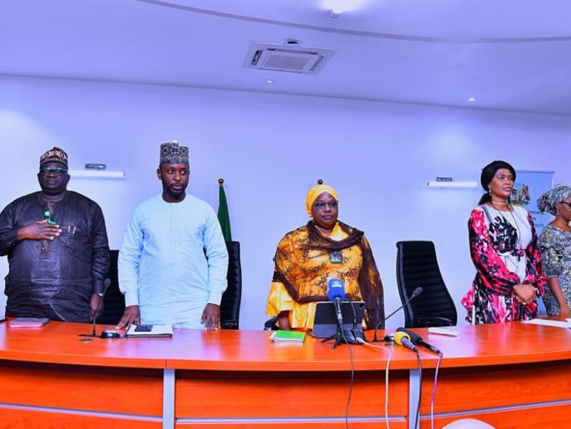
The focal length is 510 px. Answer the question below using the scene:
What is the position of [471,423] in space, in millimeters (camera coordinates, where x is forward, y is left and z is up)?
(1607, -584, -657)

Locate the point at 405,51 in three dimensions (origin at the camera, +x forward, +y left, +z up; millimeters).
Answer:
(3863, -912, 1240)

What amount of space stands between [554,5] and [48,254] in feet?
10.6

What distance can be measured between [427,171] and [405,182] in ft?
0.93

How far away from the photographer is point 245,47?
3.86m

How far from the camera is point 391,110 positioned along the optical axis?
541cm

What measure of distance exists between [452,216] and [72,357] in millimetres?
4587

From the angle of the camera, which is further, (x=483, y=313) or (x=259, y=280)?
(x=259, y=280)

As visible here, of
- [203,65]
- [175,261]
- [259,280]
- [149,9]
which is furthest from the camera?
[259,280]

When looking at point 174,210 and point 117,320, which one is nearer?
point 174,210

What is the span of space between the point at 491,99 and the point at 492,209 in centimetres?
274

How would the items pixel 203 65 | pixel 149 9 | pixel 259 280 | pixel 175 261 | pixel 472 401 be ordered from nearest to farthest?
pixel 472 401, pixel 175 261, pixel 149 9, pixel 203 65, pixel 259 280

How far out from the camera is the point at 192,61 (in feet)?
13.6

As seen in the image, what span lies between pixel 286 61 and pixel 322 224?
1950 mm

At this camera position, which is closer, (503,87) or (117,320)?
(117,320)

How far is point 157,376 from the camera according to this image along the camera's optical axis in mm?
1798

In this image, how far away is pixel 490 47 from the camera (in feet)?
12.4

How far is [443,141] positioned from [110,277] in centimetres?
377

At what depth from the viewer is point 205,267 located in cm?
271

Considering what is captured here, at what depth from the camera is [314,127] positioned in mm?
5194

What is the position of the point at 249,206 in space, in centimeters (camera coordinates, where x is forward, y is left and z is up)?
(503, 35, 8)

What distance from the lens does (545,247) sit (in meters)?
3.94

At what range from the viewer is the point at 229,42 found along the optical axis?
3.75 metres
